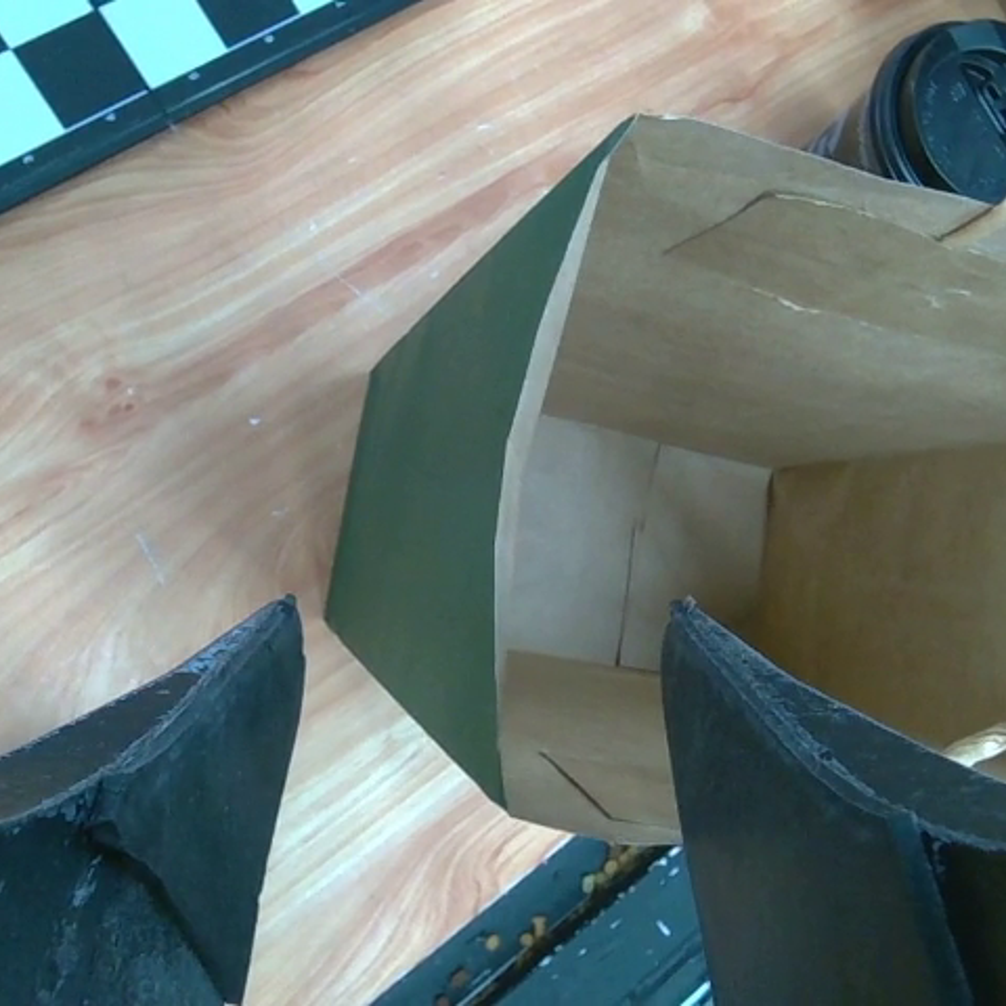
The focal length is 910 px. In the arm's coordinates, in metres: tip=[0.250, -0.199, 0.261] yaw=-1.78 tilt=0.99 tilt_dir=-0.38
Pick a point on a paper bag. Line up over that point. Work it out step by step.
Paper bag: pixel (749, 313)
Where the gripper would land: (471, 616)
Error right in the image ~ 0.085 m
Error up in the image ~ 0.075 m
Image right, in the arm's axes = (cos(yaw), sin(yaw)) = (cos(-1.78), sin(-1.78)) = (-0.208, -0.978)
Image up, in the arm's axes = (-sin(yaw), cos(yaw)) = (0.978, -0.208)
Move = error right * image right + error up * image up = 0.085 * (-0.208, -0.978) + 0.075 * (0.978, -0.208) = (0.056, -0.099) m
Target = tip + move = (0.250, -0.199) + (0.056, -0.099) = (0.306, -0.298) m
Distance to move = sqrt(0.056**2 + (-0.099)**2) = 0.114 m
Lined up before the move (within 0.02 m)? 0.114 >= 0.02, so no
